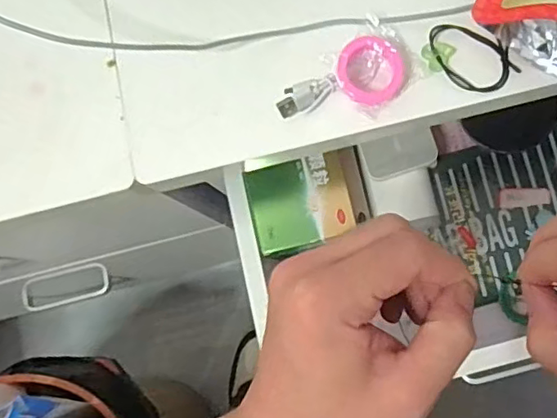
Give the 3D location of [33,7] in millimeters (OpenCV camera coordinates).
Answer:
(-165, -144, 482)

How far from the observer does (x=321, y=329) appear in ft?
0.713

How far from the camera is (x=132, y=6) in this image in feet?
1.578

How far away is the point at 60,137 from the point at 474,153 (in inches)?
13.21

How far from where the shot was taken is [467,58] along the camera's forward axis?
1.286 ft

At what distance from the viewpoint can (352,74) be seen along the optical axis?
40.5 centimetres

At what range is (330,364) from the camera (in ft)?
0.718

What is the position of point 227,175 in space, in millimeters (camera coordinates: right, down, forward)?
(-34, -26, 497)

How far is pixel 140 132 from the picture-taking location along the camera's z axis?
1.475ft

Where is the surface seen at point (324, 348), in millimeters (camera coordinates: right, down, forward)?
(19, 53, 218)

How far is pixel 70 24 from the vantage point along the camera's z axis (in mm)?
473

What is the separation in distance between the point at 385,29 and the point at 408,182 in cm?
15.3

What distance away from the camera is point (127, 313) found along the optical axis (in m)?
0.931

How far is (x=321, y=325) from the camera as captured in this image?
0.217 metres
